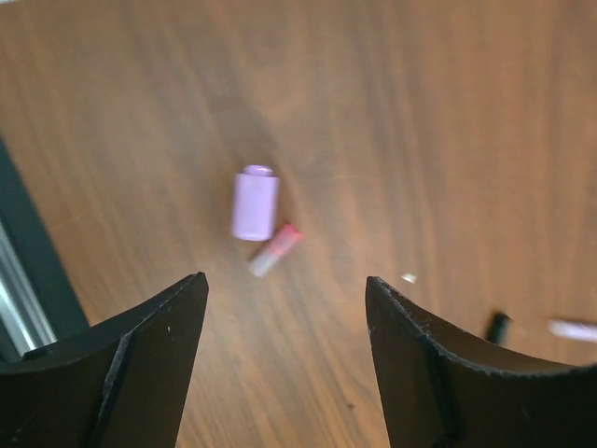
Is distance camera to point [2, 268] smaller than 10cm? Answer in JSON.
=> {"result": false}
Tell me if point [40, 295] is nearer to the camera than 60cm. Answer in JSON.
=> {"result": true}
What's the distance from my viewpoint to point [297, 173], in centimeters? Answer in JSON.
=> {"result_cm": 23.2}
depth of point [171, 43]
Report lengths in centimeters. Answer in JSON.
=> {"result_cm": 20.8}
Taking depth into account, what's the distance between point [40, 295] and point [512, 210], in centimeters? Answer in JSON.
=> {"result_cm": 32.2}
